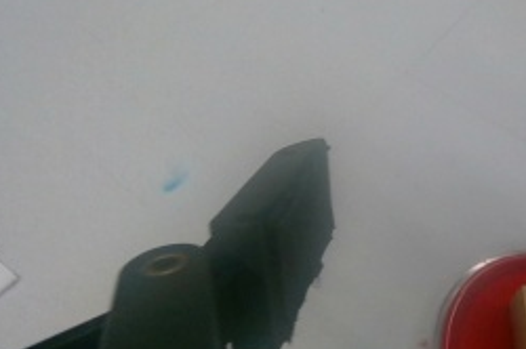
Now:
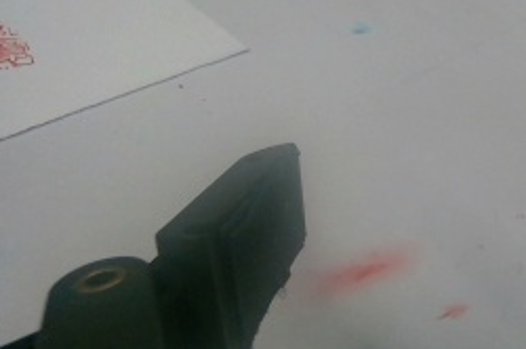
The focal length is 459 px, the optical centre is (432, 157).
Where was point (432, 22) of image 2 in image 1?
[274, 128]
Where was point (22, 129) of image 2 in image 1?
out of view
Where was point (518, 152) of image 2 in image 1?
out of view
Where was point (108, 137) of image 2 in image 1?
out of view
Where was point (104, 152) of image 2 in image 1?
out of view
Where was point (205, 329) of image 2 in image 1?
on the gripper
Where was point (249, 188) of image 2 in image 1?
on the gripper
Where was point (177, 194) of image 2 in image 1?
out of view
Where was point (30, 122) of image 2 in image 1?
out of view
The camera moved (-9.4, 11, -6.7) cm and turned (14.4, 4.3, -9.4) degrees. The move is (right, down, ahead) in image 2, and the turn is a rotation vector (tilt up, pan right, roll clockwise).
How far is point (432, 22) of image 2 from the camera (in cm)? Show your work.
Same point in image 1: (274, 128)
Lens distortion: small
With the camera's turn undone = (274, 128) rotated by (-14.4, -4.3, 9.4) degrees = (230, 215)
Disparity in x = 230 - 432 = -202 px
Pixels from centre = 230 - 432 = -202 px
Depth = (focal length * move right - pixels from centre * move ahead) / disparity = (459 * (-9.4) - (-202) * (-6.7)) / (-202) = (-4314.6 - 1353.4) / (-202) = -5668 / (-202) = 28.1 cm
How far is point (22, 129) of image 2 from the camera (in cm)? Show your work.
Same point in image 1: out of view, so can't triangulate
Depth ~ 15.4 cm
